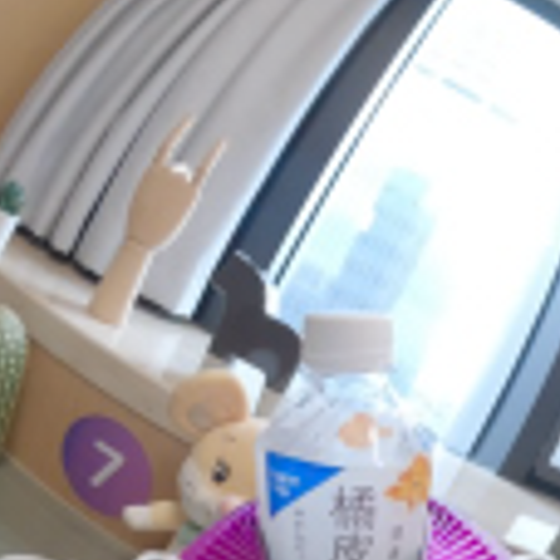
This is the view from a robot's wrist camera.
(1) Work out how far pixel <262, 287> is from the camera's viewpoint.
[1] 2134 millimetres [2] 232 millimetres [3] 1018 millimetres [4] 486 millimetres
Solution: [4]
(2) What is the true 3D distance from pixel <76, 149> to pixel <267, 282>?
[1] 2012 millimetres [2] 1025 millimetres [3] 522 millimetres [4] 3951 millimetres
Solution: [3]
(3) Determine whether pixel <267, 282> is located at a distance greater than 800 millimetres from the camera.
[1] No [2] Yes
Solution: [1]
(4) In this picture, how far from the camera is pixel <46, 405>?
[1] 140 millimetres [2] 81 millimetres [3] 423 millimetres [4] 244 millimetres
Solution: [3]
(5) How far does the camera sit from pixel <189, 488>?
[1] 312 millimetres [2] 203 millimetres [3] 132 millimetres
Solution: [1]
(6) Depth of pixel <341, 243> minus depth of pixel <76, 149>?
[1] 332 millimetres [2] 904 millimetres [3] 548 millimetres [4] 201 millimetres
Solution: [1]
(7) distance camera pixel <449, 135>
[1] 1074 millimetres [2] 540 millimetres
Solution: [1]
